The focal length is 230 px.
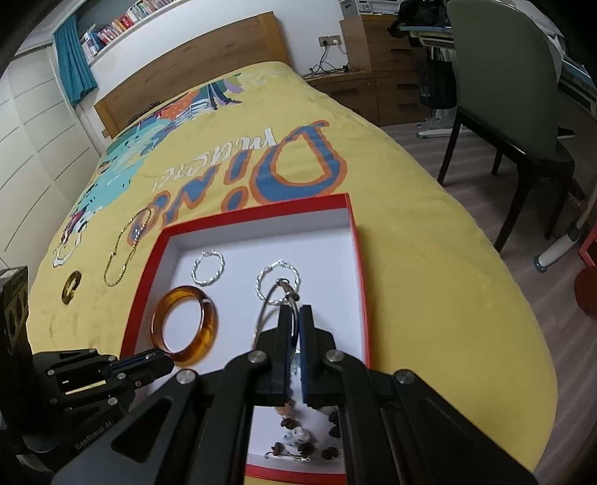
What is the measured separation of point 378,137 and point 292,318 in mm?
357

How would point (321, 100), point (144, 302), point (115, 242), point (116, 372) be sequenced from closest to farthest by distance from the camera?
point (116, 372) < point (144, 302) < point (115, 242) < point (321, 100)

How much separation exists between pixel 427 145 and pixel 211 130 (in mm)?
1227

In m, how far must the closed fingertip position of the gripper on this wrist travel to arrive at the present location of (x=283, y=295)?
0.06

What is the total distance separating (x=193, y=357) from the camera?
0.17 metres

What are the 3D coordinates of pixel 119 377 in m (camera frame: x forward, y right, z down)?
(0.101, -0.118, 0.085)

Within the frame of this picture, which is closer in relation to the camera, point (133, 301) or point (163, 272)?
point (133, 301)

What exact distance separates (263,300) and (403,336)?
0.11 metres

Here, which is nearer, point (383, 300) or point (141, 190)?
point (383, 300)

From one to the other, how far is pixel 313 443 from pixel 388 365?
73 mm

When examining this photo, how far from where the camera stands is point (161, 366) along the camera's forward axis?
0.14 meters

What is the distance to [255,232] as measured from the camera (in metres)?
0.22

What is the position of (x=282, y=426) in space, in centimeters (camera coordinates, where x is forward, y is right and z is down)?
(12.2, -0.9, 11.8)

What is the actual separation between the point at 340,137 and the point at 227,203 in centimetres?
21.4

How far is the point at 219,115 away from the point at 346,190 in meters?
0.68

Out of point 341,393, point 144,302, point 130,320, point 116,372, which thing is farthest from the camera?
point 144,302

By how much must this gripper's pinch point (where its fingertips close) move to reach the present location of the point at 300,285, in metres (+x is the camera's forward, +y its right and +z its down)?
(0.058, 0.003, -0.009)

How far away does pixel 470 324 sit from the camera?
0.422 ft

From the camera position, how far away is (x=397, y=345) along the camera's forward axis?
137mm

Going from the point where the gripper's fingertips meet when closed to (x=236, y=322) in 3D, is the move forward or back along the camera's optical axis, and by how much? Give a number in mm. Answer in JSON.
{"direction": "forward", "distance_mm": 52}

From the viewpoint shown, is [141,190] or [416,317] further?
[141,190]

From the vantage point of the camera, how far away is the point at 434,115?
4.062ft

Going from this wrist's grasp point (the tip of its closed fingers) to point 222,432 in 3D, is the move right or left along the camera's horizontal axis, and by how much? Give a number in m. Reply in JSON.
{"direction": "left", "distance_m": 0.020}

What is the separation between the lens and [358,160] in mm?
287

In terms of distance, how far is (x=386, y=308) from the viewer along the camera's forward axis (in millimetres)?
157

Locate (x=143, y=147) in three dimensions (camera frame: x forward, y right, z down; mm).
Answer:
(770, -667, -456)

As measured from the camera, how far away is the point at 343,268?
0.18 m
